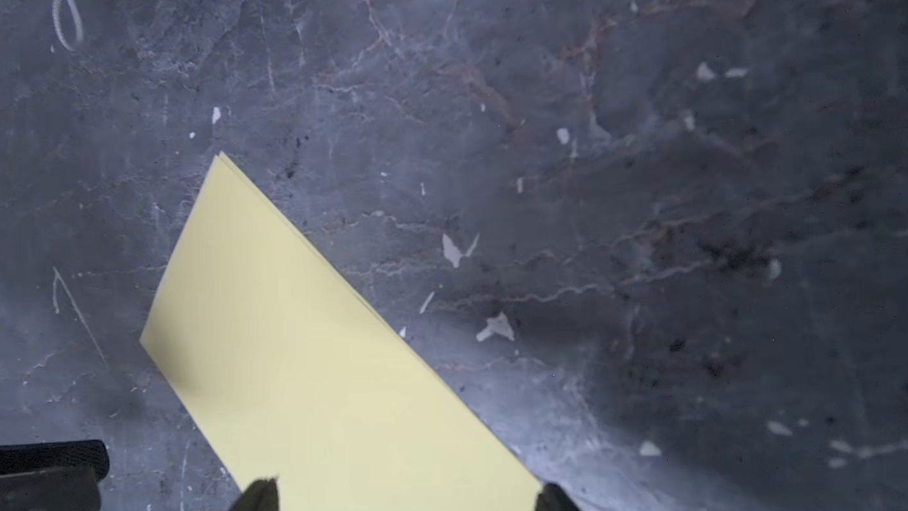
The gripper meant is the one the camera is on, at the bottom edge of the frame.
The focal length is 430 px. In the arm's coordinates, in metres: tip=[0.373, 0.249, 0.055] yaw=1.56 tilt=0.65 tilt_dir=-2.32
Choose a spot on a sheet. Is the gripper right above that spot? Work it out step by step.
Sheet: pixel (323, 376)
Spot straight below the gripper: (469, 426)
Gap right in the picture ≈ -0.055 m
Gap up in the picture ≈ 0.006 m
Picture right, in the arm's axes = (cos(yaw), sin(yaw)) = (cos(1.56), sin(1.56)) = (0.011, 1.000)
Picture up, in the arm's axes = (-sin(yaw), cos(yaw)) = (-1.000, 0.011)
Move = gap right × picture right + gap up × picture up = -0.055 × (0.011, 1.000) + 0.006 × (-1.000, 0.011) = (-0.007, -0.055) m
Goal = tip + move = (0.373, 0.249) + (-0.007, -0.055) = (0.366, 0.194) m
Distance to move = √((-0.007)² + (-0.055)²) = 0.055 m
Lined up (within 0.02 m)? 0.055 ≥ 0.02, so no
